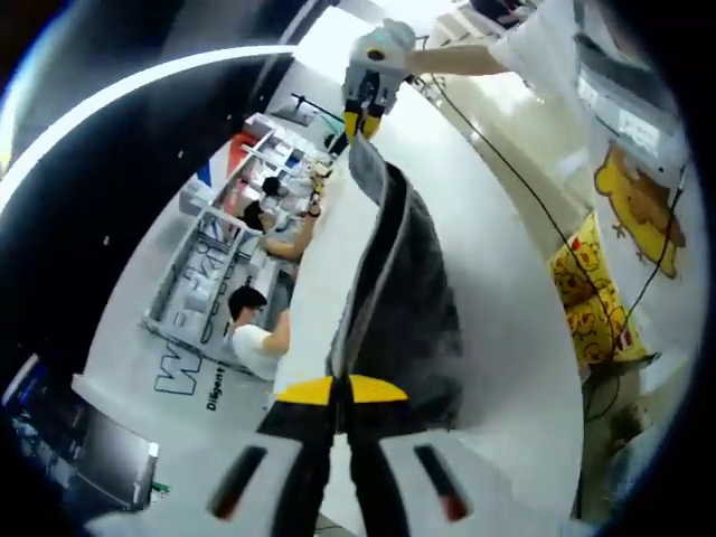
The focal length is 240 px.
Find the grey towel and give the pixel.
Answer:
(408, 302)

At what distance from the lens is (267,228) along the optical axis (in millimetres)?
2031

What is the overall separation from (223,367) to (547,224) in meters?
3.302

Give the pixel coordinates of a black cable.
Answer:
[539, 200]

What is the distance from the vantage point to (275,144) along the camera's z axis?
4.827 m

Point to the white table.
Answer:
(526, 336)

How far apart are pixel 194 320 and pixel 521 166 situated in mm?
3251

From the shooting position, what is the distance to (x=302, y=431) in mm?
64

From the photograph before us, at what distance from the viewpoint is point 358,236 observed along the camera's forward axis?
101.7 cm

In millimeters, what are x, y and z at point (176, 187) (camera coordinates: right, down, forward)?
(-3003, -1406, 3039)

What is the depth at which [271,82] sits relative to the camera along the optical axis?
4.607 metres

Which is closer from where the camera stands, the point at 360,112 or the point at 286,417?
the point at 286,417

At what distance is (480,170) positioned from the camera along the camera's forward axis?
19.93 inches

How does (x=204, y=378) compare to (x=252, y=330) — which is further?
(x=204, y=378)

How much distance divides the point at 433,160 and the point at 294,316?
1106 mm

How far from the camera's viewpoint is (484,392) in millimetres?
297

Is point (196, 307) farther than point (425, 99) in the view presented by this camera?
Yes

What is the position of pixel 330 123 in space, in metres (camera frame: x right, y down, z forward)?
(-0.235, -1.645, 2.294)

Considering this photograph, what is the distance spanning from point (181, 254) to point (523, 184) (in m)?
3.507

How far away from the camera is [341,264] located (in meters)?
1.050
